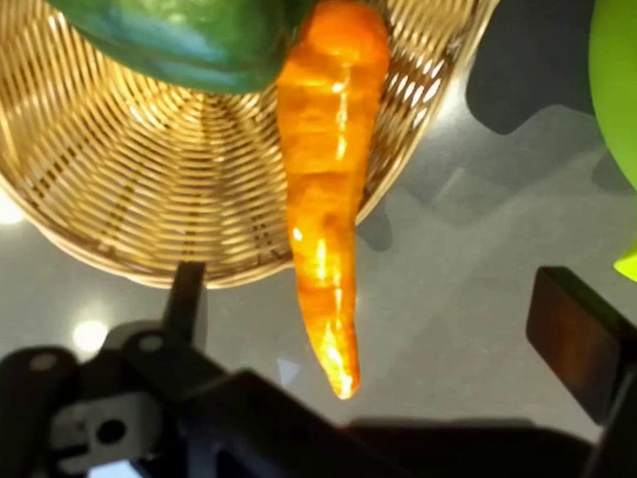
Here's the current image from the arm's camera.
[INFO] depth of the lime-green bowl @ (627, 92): 209 mm
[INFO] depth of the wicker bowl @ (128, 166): 244 mm
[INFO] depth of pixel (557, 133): 300 mm
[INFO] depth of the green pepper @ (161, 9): 150 mm
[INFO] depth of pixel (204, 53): 160 mm
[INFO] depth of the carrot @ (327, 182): 212 mm
